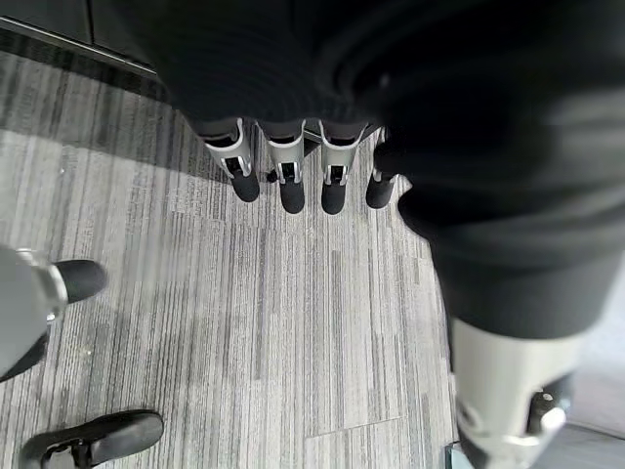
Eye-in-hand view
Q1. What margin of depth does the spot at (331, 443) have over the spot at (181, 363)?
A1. About 12.5 cm

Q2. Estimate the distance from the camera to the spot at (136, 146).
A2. About 57.7 cm

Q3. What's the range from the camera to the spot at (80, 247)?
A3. About 51.1 cm

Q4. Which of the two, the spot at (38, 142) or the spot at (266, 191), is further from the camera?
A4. The spot at (266, 191)

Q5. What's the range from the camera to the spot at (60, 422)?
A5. About 46.4 cm

